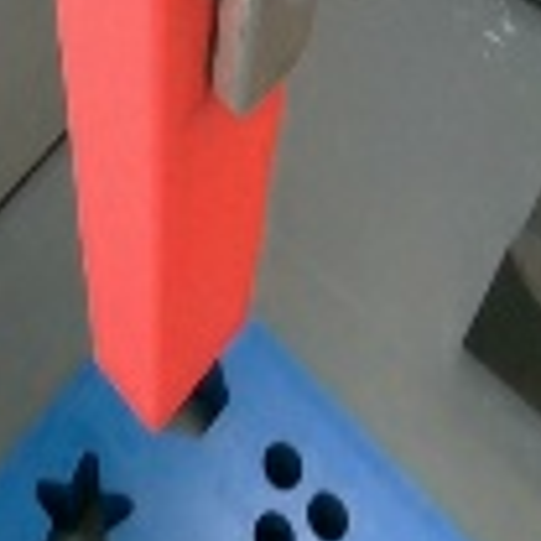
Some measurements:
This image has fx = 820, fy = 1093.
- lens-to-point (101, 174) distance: 17 centimeters
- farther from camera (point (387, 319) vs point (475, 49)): point (475, 49)
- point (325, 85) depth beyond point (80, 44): 42 centimeters
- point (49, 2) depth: 50 centimeters
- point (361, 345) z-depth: 49 centimeters
